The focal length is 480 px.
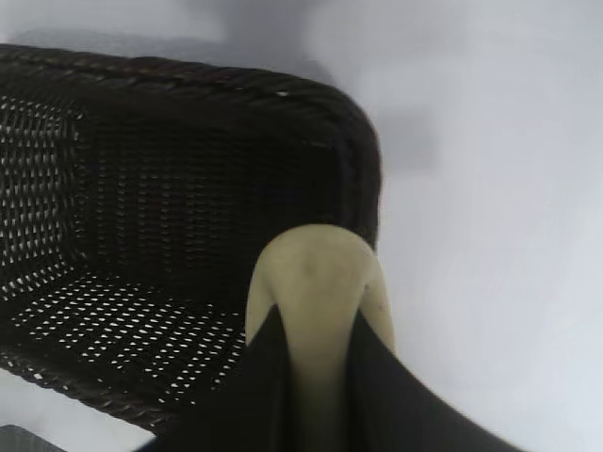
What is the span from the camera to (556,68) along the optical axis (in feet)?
0.82

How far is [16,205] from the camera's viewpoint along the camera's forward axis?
1.133 ft

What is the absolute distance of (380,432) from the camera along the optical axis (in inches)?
2.52

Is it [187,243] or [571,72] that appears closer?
[571,72]

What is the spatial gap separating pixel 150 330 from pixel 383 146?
193 mm

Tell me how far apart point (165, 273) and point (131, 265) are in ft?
0.10

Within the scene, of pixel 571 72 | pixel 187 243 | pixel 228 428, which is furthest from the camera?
pixel 187 243

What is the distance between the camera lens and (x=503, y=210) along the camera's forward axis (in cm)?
26.5

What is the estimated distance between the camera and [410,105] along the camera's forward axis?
276mm

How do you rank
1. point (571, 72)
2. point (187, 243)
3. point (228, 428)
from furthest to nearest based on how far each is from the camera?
point (187, 243) → point (571, 72) → point (228, 428)

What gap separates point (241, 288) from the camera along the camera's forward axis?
32.2 cm

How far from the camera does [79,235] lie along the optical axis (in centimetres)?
36.5

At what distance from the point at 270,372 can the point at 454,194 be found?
0.21m

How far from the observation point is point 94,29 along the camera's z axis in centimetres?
34.4

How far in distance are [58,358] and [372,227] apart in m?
0.22

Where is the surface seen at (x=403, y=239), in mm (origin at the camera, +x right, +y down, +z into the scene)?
(58, 14, 283)

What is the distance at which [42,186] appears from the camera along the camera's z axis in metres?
0.35

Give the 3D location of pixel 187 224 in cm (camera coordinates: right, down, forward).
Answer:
(-8.0, 0.7, 33.1)

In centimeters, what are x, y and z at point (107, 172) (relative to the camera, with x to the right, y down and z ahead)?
(-14.2, -3.0, 35.0)

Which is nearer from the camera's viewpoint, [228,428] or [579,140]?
[228,428]

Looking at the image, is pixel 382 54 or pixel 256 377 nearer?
pixel 256 377

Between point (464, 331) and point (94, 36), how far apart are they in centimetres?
31.4

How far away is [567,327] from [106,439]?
0.34 metres
